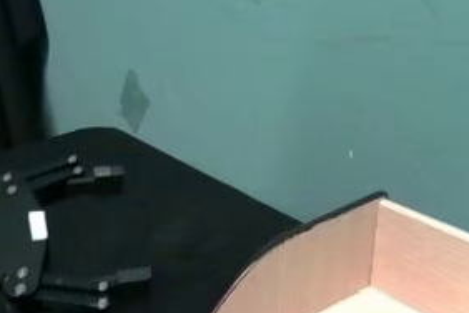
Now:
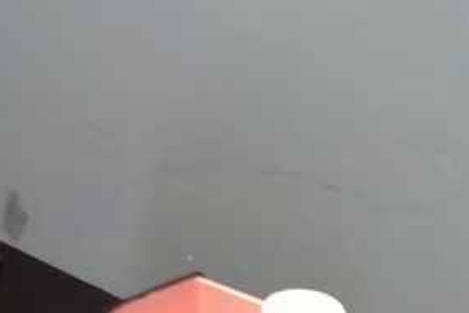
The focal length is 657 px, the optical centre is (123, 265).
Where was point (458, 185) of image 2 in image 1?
out of view
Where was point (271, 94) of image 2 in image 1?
out of view
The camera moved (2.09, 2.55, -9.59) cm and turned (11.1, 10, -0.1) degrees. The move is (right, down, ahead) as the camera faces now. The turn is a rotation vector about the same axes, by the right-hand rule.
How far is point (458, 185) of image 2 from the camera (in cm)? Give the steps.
In image 1: out of view, so can't triangulate
Estimated depth ≈ 42.8 cm
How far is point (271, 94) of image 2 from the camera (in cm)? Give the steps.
In image 1: out of view, so can't triangulate
Estimated depth ≈ 52.2 cm
